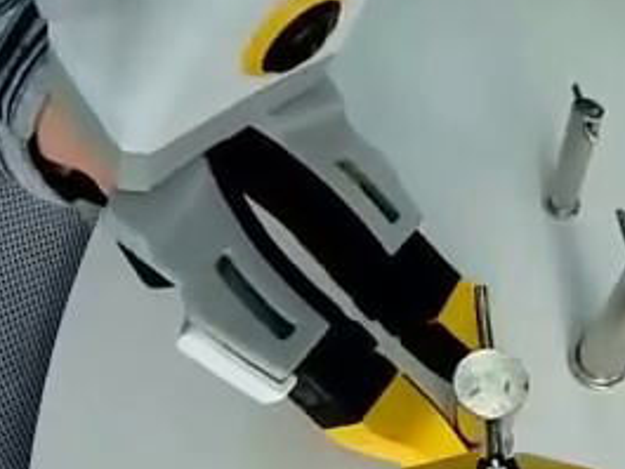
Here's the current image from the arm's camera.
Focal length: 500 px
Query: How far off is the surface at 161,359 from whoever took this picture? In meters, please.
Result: Somewhere near 0.212 m.
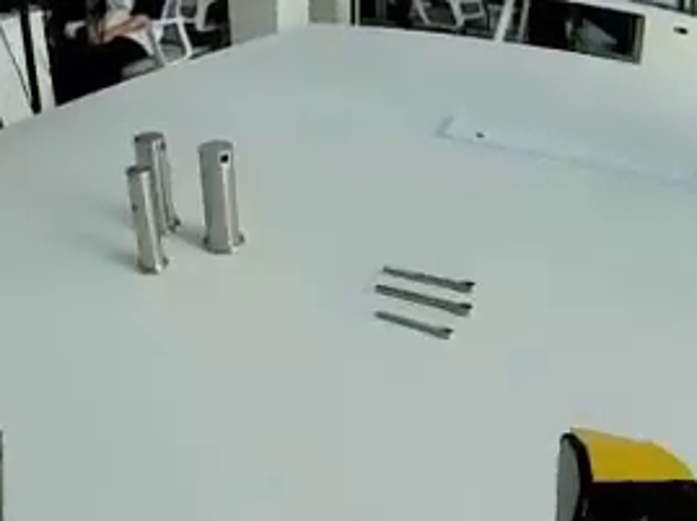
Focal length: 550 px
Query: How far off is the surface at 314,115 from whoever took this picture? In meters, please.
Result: Somewhere near 0.549 m.
